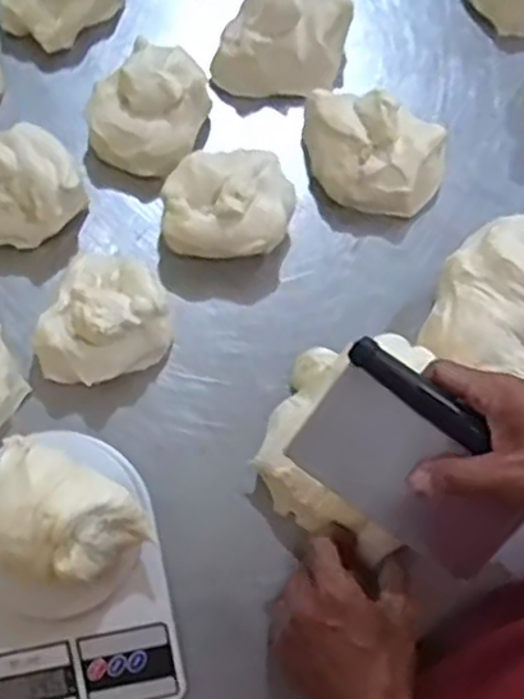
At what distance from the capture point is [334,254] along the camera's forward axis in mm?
659

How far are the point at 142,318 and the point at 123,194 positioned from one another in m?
0.142

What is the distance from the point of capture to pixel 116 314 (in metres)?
0.566

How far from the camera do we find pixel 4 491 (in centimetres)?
48.8

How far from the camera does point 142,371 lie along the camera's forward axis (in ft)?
2.035

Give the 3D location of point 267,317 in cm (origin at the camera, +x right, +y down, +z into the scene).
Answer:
(0.3, -2.4, 64.0)

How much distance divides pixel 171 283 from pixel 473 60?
0.339 metres

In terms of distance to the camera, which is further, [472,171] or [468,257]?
[472,171]

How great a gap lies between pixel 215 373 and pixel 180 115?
21.9 centimetres

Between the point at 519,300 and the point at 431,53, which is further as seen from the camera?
the point at 431,53

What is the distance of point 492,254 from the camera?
1.992ft

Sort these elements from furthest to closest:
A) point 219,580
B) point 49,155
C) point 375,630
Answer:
point 49,155 > point 219,580 > point 375,630

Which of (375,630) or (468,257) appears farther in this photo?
(468,257)

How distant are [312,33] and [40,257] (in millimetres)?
291

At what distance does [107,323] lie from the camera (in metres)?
0.558

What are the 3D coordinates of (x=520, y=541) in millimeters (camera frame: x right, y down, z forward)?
(203, 153, 600)

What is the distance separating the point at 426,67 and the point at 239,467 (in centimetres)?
39.4

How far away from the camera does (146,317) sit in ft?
1.914

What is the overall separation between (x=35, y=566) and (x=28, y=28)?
1.578 ft

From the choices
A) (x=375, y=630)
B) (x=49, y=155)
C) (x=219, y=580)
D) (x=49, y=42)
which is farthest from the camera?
(x=49, y=42)

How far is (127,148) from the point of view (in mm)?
651

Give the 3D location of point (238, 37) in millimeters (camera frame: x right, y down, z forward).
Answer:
(-23, -254, 680)

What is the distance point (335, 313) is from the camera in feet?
2.094
